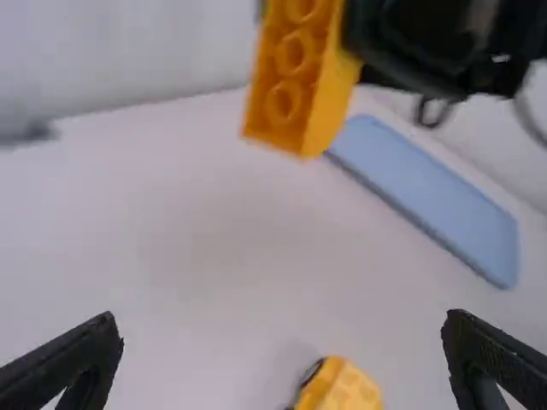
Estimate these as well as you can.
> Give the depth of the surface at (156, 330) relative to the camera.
Around 246 mm.
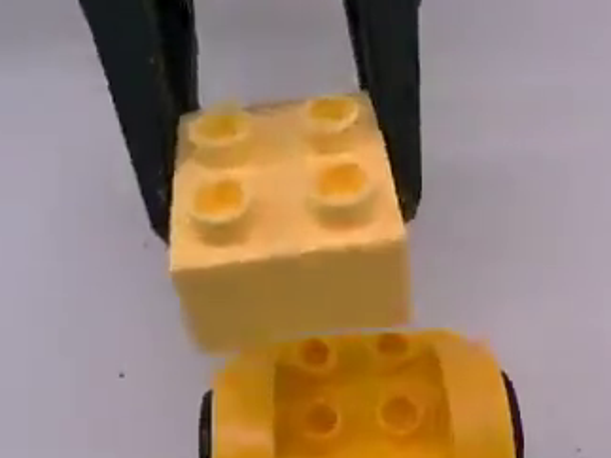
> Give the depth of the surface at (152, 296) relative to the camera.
Around 200 mm.
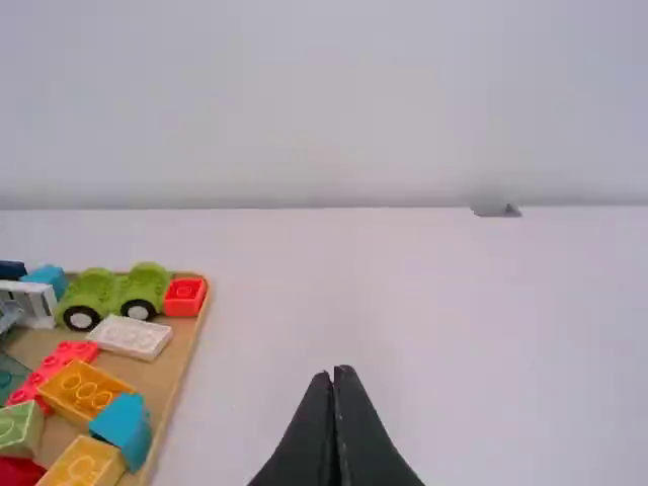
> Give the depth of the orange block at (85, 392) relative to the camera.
Around 281 mm.
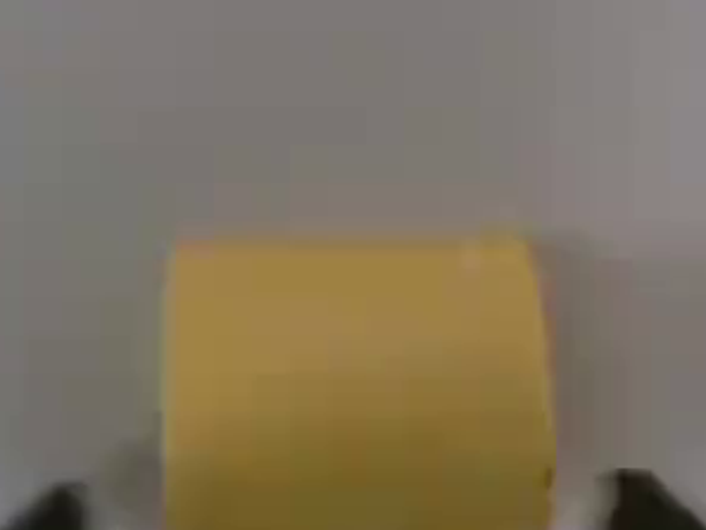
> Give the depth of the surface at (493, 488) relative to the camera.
Around 77 mm.
